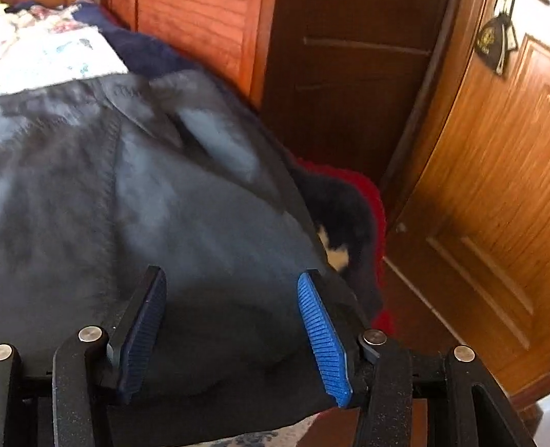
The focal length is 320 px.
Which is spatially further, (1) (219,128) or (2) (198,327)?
(1) (219,128)

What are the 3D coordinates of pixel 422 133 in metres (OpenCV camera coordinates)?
(0.407, -0.229, 0.766)

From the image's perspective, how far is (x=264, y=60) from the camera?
38.7 cm

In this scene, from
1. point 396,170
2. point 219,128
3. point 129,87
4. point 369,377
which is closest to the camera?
point 369,377

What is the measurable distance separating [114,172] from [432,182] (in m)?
0.846

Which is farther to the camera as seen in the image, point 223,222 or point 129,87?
point 129,87

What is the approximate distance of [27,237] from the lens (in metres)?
0.114

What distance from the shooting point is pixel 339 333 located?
0.273ft

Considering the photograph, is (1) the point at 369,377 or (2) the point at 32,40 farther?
(2) the point at 32,40

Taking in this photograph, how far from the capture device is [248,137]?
0.190 meters

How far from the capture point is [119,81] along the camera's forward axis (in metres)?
0.222

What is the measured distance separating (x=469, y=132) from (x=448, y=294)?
47.7 cm

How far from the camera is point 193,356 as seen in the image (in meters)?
0.108

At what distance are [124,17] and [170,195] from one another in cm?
124.1

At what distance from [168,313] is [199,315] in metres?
0.012

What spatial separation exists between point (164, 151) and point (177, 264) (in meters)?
0.067

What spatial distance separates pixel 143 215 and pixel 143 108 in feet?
0.332

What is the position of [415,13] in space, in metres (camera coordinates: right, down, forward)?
(0.309, -0.413, 0.496)

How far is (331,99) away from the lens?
520mm

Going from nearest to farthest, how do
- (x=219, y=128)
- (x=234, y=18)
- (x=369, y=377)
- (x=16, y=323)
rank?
1. (x=369, y=377)
2. (x=16, y=323)
3. (x=219, y=128)
4. (x=234, y=18)

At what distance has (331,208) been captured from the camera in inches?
11.79

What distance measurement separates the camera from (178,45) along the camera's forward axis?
1.968 ft

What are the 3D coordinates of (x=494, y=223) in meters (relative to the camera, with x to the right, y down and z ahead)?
(0.577, 0.016, 0.679)
